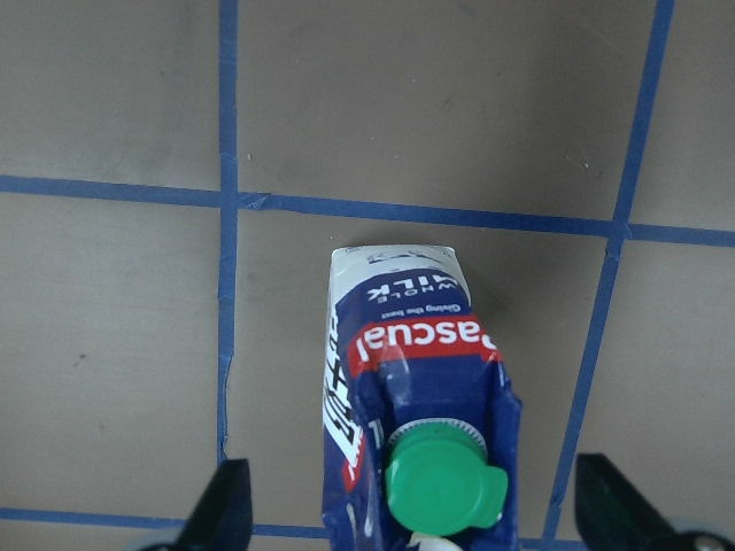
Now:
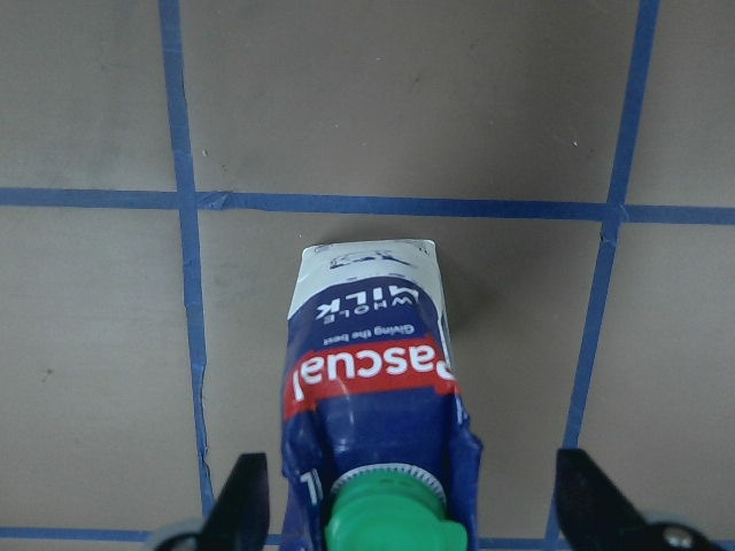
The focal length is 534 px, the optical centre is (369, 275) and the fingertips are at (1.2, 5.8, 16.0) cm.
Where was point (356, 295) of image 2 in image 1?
[403, 282]
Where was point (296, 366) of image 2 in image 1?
[359, 335]
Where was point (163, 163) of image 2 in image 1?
[210, 164]
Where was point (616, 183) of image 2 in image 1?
[621, 203]
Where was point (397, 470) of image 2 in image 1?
[448, 424]
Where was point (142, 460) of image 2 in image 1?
[162, 448]
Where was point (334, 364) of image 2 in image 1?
[394, 333]
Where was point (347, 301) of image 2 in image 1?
[395, 286]
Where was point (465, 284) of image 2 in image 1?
[479, 289]
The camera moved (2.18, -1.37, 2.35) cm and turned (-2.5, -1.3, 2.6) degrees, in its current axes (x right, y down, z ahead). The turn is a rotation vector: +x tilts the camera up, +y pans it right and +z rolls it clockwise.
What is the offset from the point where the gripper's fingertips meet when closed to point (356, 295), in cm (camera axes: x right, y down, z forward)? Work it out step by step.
Match in image 1: (403, 282)
Lens distortion: small
Corrected for the turn = (403, 282) rotated by (2.5, 1.3, -2.6) degrees = (415, 257)
Disparity in x = 415 − 356 = 59 px
Pixels from centre = 415 − 369 = 46 px
Depth = (focal length × move right − pixels from centre × move ahead) ÷ disparity = (534 × 2.18 − 46 × 2.35) ÷ 59 = (1164.12 − 108.1) ÷ 59 = 1056.02 ÷ 59 = 17.9 cm
Right of the camera = (x − centre x) × depth ÷ focal length = (356 − 369) × 17.9 ÷ 534 = -0.4 cm
Down from the camera = (y − centre y) × depth ÷ focal length = (295 − 275) × 17.9 ÷ 534 = 0.7 cm
From the fingertips = (right, down, depth) − fingertips = (-0.4, 0.7, 17.9) − (1.2, 5.8, 16.0) = (-1.6, -5.1, 1.9) cm
If I closed now, would that point be between the fingertips? no
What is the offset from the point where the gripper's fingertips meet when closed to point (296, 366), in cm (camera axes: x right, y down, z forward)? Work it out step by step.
Match in image 1: (359, 335)
Lens distortion: small
Corrected for the turn = (359, 335) rotated by (2.5, 1.3, -2.6) degrees = (373, 312)
Disparity in x = 373 − 296 = 77 px
Pixels from centre = 373 − 369 = 4 px
Depth = (focal length × move right − pixels from centre × move ahead) ÷ disparity = (534 × 2.18 − 4 × 2.35) ÷ 77 = (1164.12 − 9.4) ÷ 77 = 1154.72 ÷ 77 = 15.0 cm
Right of the camera = (x − centre x) × depth ÷ focal length = (296 − 369) × 15.0 ÷ 534 = -2.1 cm
Down from the camera = (y − centre y) × depth ÷ focal length = (366 − 275) × 15.0 ÷ 534 = 2.6 cm
From the fingertips = (right, down, depth) − fingertips = (-2.1, 2.6, 15.0) − (1.2, 5.8, 16.0) = (-3.3, -3.2, -1.0) cm
If I closed now, would that point be between the fingertips? no
